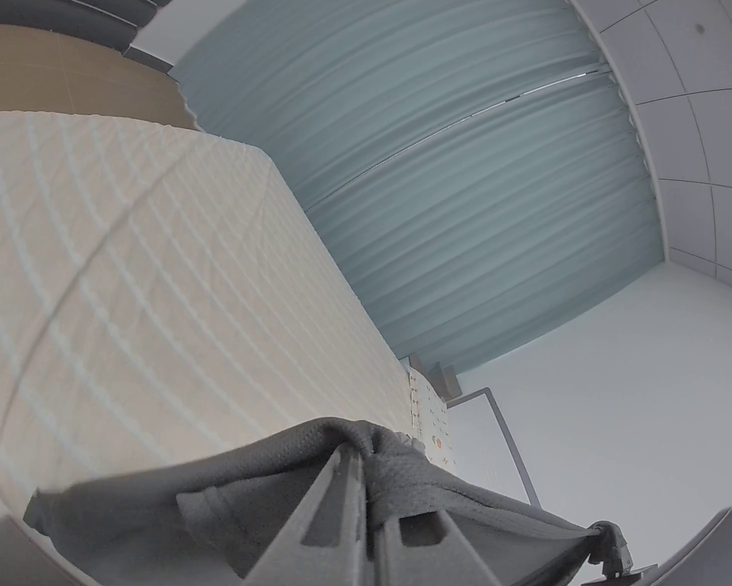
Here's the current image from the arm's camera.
1. Please report the distance between the lens and pixel (183, 447). Measure in feet. Just the number.
1.0
2. Please report the distance between the lens and pixel (379, 307). Measure in feet. Just the number.
6.2
3. Please report the distance between the lens and pixel (539, 215). Measure in feet. Just the number.
5.1
4. Please report the distance between the lens and pixel (575, 392). Measure in feet. Just the number.
4.1
